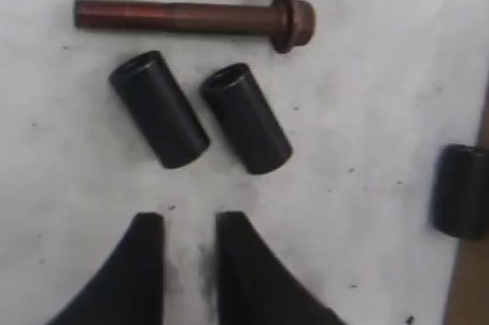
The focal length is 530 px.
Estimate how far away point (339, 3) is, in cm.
18.5
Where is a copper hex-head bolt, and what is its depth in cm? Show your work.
Pixel: (287, 20)
Opposite edges: (74, 22), (315, 22)
Apparent size = 315 − 74 = 241 px
True size ≈ 7.3 cm
Depth = focal length × true size ÷ apparent size = 530 × 7.3 ÷ 241 = 16.1 cm
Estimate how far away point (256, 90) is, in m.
0.164
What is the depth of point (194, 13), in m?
0.158
